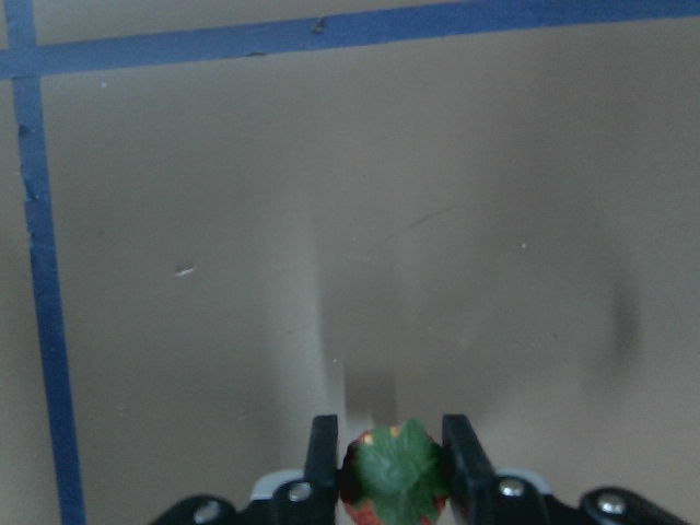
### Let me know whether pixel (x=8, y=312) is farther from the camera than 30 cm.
no

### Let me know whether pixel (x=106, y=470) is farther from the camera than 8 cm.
yes

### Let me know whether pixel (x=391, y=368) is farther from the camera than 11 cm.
yes

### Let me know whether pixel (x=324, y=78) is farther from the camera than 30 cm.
no

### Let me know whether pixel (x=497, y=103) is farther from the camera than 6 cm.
yes

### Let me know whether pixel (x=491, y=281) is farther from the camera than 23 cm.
no

